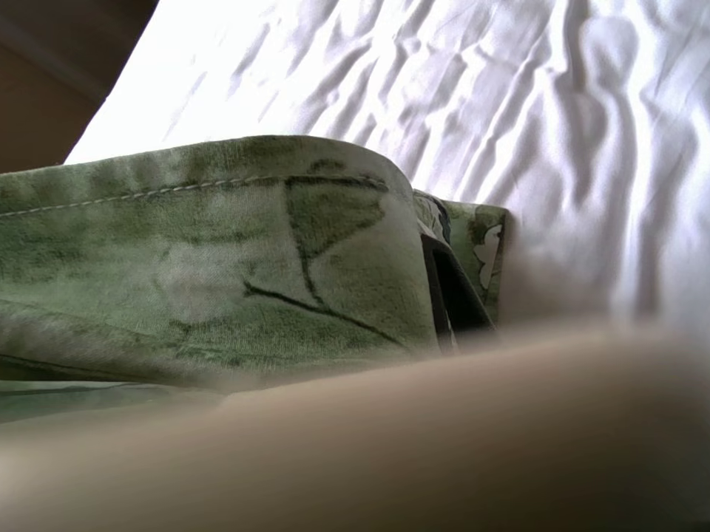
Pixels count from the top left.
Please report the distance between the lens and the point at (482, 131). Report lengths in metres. Roughly 0.373 metres from the viewpoint.
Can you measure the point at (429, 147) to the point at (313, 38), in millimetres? Approximately 204 millimetres.
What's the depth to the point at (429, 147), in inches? Approximately 15.5 inches.
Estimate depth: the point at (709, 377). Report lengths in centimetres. About 25.6 centimetres from the camera.
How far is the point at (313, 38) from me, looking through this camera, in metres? Looks like 0.499 metres.
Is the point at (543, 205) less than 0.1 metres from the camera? No.
